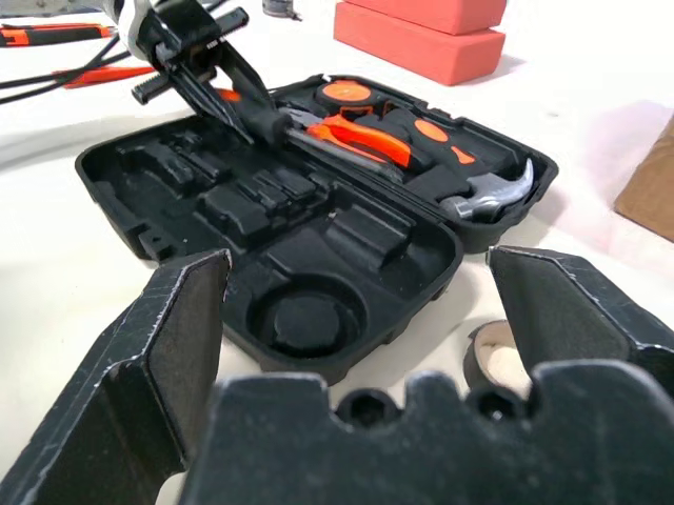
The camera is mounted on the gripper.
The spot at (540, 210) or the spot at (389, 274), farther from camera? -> The spot at (540, 210)
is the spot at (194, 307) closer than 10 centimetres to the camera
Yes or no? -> Yes
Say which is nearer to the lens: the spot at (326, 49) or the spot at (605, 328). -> The spot at (605, 328)
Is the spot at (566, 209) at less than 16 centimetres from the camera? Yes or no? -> No
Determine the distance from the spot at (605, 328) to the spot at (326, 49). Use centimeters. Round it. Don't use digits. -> Sixty centimetres
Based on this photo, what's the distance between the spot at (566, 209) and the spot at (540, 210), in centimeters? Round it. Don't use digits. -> Two centimetres
